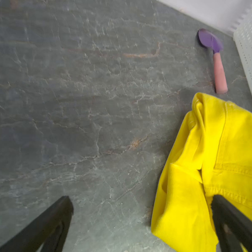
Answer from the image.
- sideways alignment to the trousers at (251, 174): Right: 17cm
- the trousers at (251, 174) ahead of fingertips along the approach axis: 9cm
